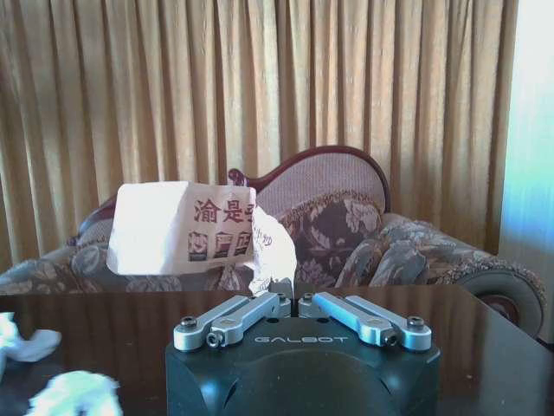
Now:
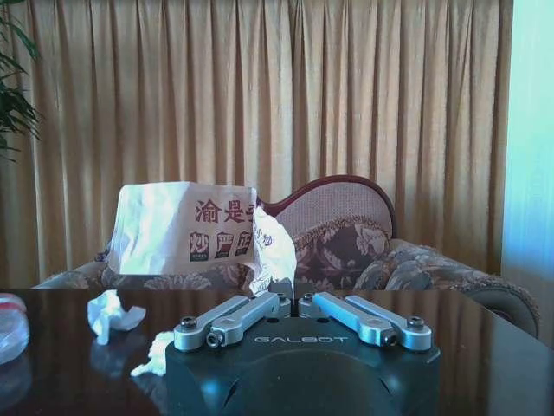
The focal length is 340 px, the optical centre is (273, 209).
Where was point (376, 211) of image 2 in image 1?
[367, 185]
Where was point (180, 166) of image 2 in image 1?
[157, 140]
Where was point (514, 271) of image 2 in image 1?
[514, 244]
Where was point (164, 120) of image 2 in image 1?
[136, 89]
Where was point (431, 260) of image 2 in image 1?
[427, 238]
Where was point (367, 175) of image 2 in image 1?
[359, 144]
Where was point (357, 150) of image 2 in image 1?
[348, 117]
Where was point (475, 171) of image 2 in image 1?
[475, 137]
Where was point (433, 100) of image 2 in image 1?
[431, 61]
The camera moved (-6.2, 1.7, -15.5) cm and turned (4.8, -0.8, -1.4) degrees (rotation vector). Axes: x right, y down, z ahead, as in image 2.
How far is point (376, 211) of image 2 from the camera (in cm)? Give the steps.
Same point in image 1: (367, 185)
Lens distortion: small
Without the rotation = (367, 185) rotated by (-4.8, 0.8, 1.4) degrees = (372, 216)
Disparity in y = 216 - 211 = 5 px, too small to triangulate
Estimated depth ≈ 186.6 cm
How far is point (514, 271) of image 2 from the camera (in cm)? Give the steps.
Same point in image 1: (514, 244)
Lens distortion: small
Without the rotation = (514, 244) rotated by (-4.8, 0.8, 1.4) degrees = (523, 280)
Disparity in x = 523 - 514 = 9 px, too small to triangulate
Estimated depth ≈ 197.1 cm
